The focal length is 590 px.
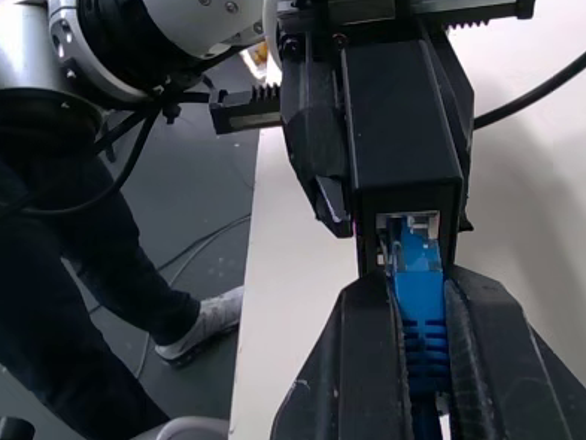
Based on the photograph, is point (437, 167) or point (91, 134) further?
point (91, 134)

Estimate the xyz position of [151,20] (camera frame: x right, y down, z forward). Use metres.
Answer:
(-0.063, -0.090, 0.272)

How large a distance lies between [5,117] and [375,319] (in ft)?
0.91

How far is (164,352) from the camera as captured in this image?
4.140 ft

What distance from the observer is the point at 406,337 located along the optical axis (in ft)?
0.27

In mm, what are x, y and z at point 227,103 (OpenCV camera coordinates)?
(-20, -36, 186)

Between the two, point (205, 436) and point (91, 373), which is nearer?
point (205, 436)

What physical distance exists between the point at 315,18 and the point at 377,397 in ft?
0.39

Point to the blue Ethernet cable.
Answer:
[418, 310]

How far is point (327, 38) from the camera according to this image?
155mm

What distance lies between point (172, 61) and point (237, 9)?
1.97 inches

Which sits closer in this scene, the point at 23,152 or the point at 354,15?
the point at 354,15

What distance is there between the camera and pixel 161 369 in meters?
1.30

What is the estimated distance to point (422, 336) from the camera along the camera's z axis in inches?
3.26

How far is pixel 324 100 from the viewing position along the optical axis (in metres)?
0.13

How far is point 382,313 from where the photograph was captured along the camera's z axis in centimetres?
7.7

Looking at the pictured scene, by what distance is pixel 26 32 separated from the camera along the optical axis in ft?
0.98

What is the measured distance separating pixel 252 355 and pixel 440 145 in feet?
0.60
